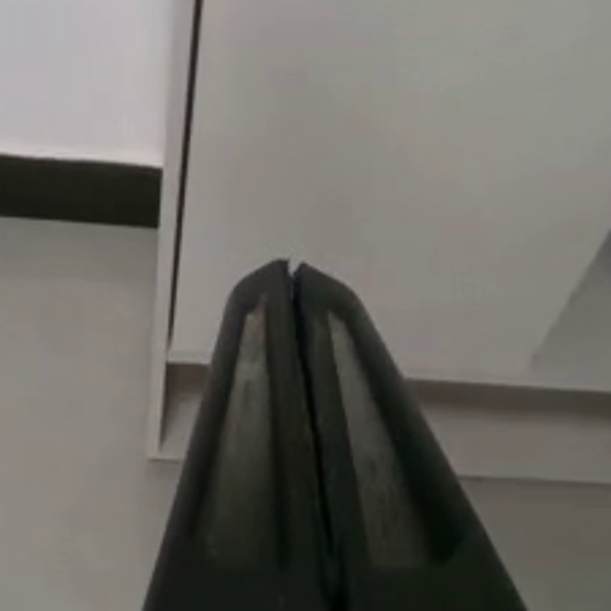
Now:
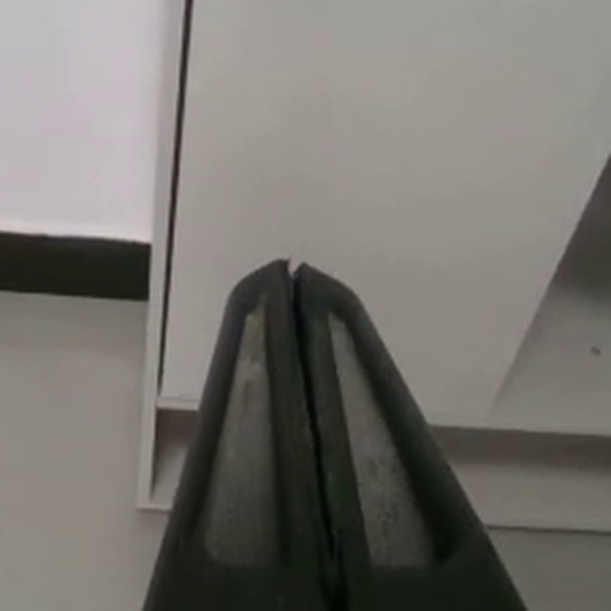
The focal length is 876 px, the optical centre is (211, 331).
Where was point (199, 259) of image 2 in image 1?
[216, 210]
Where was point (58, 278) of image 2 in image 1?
[63, 205]
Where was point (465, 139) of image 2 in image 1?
[525, 81]
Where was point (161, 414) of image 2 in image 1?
[171, 367]
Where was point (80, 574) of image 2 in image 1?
[86, 528]
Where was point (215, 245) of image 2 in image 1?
[234, 195]
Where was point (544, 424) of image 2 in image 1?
[584, 383]
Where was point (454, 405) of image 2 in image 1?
[491, 363]
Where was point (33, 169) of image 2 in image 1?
[35, 88]
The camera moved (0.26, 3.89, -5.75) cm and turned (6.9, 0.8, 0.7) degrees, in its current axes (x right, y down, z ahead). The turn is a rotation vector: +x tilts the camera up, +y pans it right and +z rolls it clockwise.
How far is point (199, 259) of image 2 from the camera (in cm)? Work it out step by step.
Same point in image 1: (216, 210)
Lens distortion: small
With the camera's turn undone = (216, 210) rotated by (-6.9, -0.8, -0.7) degrees = (203, 316)
Parallax in y = 316 - 259 = 57 px
Pixels from centre = 316 - 331 = -15 px
Depth = (focal length * move down - pixels from centre * move ahead) / parallax = (876 * 3.89 - (-15) * (-5.75)) / 57 = (3407.64 - 86.25) / 57 = 3321.39 / 57 = 58.3 cm
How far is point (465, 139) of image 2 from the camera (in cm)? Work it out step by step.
Same point in image 1: (525, 81)
Lens distortion: small
With the camera's turn undone = (525, 81) rotated by (-6.9, -0.8, -0.7) degrees = (501, 189)
Parallax in y = 189 - 139 = 50 px
Pixels from centre = 189 - 331 = -142 px
Depth = (focal length * move down - pixels from centre * move ahead) / parallax = (876 * 3.89 - (-142) * (-5.75)) / 50 = (3407.64 - 816.5) / 50 = 2591.14 / 50 = 51.8 cm
